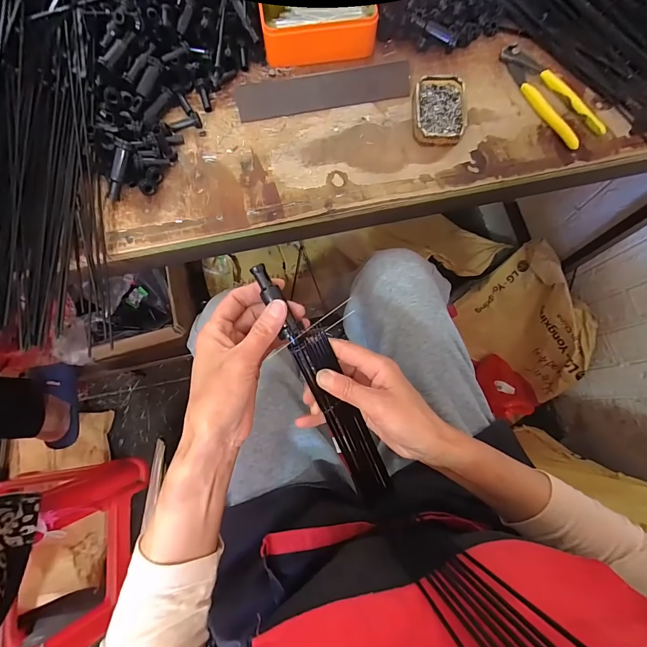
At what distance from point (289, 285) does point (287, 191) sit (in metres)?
0.732

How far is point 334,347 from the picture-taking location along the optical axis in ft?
1.071

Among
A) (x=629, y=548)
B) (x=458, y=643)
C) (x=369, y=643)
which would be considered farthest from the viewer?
(x=629, y=548)

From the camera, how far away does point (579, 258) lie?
83.0cm

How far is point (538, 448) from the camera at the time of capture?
2.958ft

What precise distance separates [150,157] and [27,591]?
114.9 centimetres

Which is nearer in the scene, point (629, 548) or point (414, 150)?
point (629, 548)

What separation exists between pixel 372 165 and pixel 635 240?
61.2cm

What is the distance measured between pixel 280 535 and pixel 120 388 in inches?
34.69

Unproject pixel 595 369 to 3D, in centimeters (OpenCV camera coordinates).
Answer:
(65.5, 11.1, 85.7)

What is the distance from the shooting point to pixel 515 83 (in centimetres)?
45.2

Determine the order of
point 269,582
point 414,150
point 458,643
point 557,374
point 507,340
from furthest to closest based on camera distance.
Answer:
point 507,340
point 557,374
point 414,150
point 269,582
point 458,643

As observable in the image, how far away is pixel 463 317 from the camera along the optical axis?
974mm

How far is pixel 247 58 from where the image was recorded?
461 mm

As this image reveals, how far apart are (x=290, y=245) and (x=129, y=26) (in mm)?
766

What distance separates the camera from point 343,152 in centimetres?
44.1

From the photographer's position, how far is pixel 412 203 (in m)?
0.427

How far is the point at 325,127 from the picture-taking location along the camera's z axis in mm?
447

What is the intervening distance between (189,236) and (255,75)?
0.789 ft

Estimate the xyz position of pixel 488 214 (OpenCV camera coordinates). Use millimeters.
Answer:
(519, -345, 1122)

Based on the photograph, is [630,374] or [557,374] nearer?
[630,374]

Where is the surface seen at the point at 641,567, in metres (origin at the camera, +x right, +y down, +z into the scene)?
(0.271, 0.208, 0.304)
